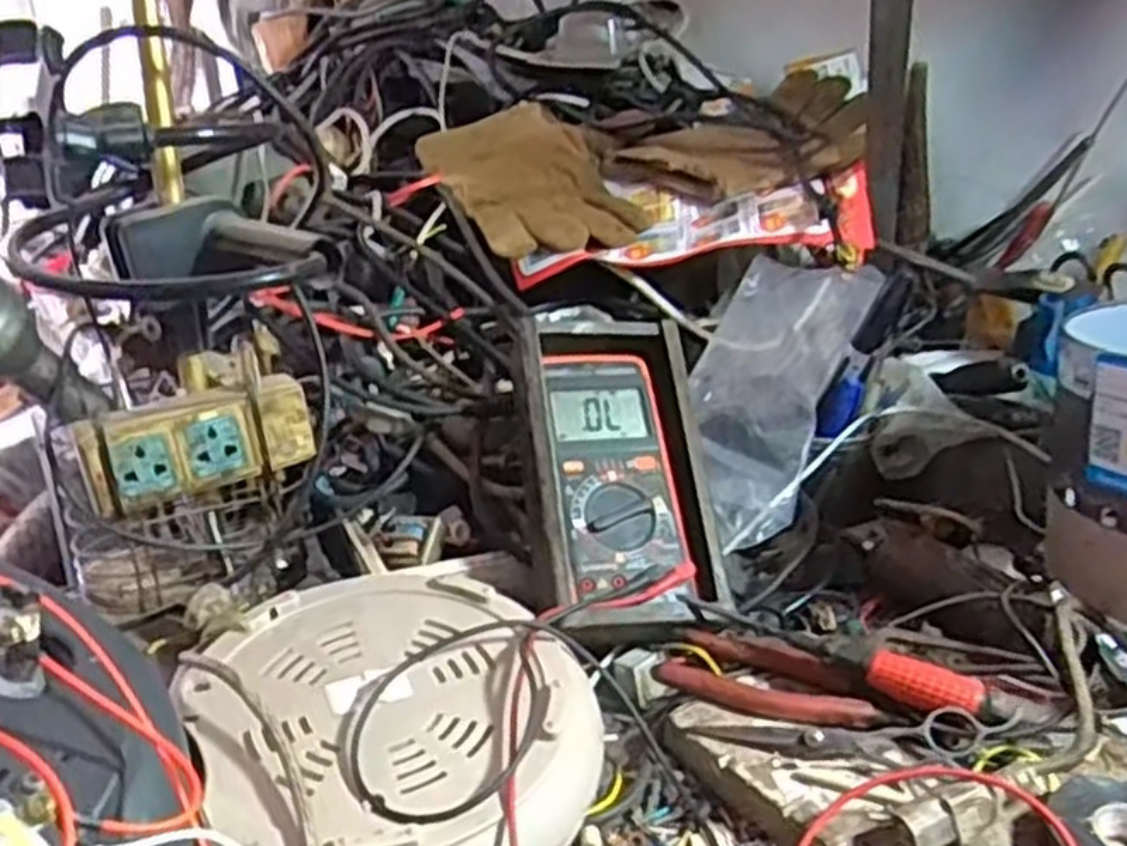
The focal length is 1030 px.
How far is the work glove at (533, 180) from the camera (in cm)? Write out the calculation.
Edge pixels: (417, 143), (649, 224)
True span: about 21.8 cm
Span in the image = sqrt((649 - 417)^2 + (224 - 143)^2) = 246 px
Distance from the camera = focal length * true span / span in the image = 1030 * 21.8 / 246 = 91.3 cm
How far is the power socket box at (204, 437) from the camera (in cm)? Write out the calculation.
Edge pixels: (70, 474), (310, 409)
True span: about 15.0 cm
Span in the image = sqrt((310 - 70)^2 + (474 - 409)^2) = 249 px
Distance from the camera = focal length * true span / span in the image = 1030 * 15.0 / 249 = 62.0 cm
